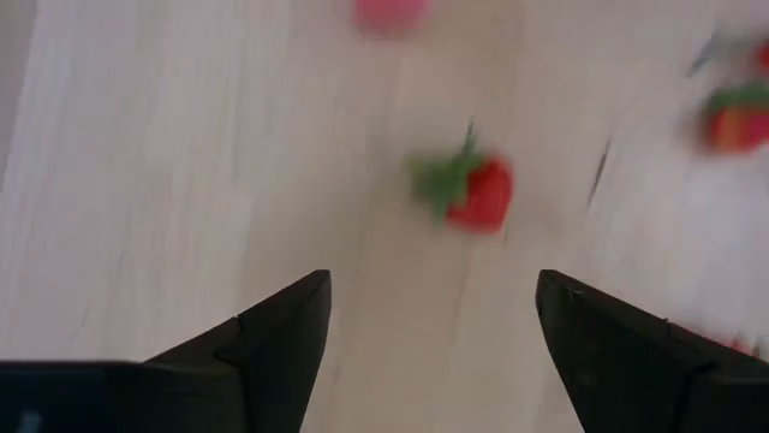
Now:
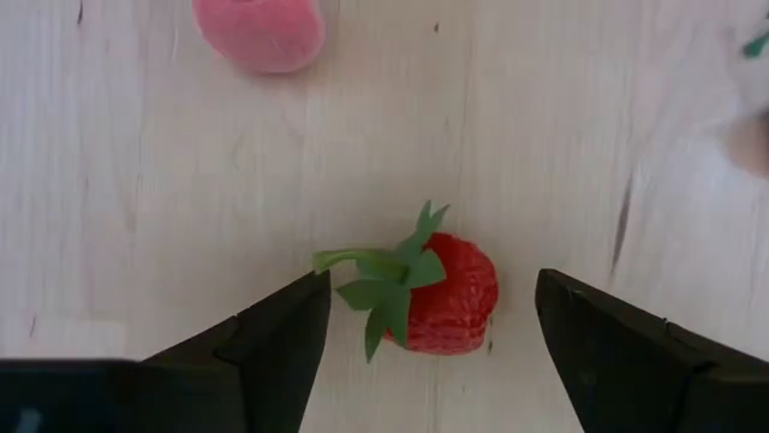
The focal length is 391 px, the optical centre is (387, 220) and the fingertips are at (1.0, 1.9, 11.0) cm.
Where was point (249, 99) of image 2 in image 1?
[361, 50]
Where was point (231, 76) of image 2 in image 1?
[350, 32]
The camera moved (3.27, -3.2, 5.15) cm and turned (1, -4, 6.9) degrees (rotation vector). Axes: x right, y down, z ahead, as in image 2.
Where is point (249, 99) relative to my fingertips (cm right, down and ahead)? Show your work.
Match in image 1: (361, 50)
Lens distortion: small
With the camera's turn undone = (361, 50) rotated by (-1, 4, -6.9) degrees = (369, 61)
Shift in x = 369 - 249 = 120 px
Pixels from centre = 369 - 387 = -18 px
Depth = (focal length * move right - pixels from centre * move ahead) / shift = (391 * 3.27 - (-18) * 5.15) / 120 = (1278.57 - (-92.7)) / 120 = 1371.27 / 120 = 11.4 cm
Right of the camera = (x - centre x) * depth / focal length = (249 - 387) * 11.4 / 391 = -4.0 cm
Down from the camera = (y - centre y) * depth / focal length = (99 - 220) * 11.4 / 391 = -3.5 cm
Offset = (right, down, depth) - fingertips = (-4.0, -3.5, 11.4) - (1.0, 1.9, 11.0) = (-5.0, -5.4, 0.4) cm
Between the fingers? no
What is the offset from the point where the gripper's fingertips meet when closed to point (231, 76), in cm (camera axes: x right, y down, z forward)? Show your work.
Match in image 1: (350, 32)
Lens distortion: small
With the camera's turn undone = (350, 32) rotated by (-1, 4, -6.9) degrees = (356, 46)
Shift in x = 356 - 231 = 125 px
Pixels from centre = 356 - 387 = -31 px
Depth = (focal length * move right - pixels from centre * move ahead) / shift = (391 * 3.27 - (-31) * 5.15) / 125 = (1278.57 - (-159.65)) / 125 = 1438.22 / 125 = 11.5 cm
Right of the camera = (x - centre x) * depth / focal length = (231 - 387) * 11.5 / 391 = -4.6 cm
Down from the camera = (y - centre y) * depth / focal length = (76 - 220) * 11.5 / 391 = -4.2 cm
Offset = (right, down, depth) - fingertips = (-4.6, -4.2, 11.5) - (1.0, 1.9, 11.0) = (-5.6, -6.1, 0.5) cm
Between the fingers? no
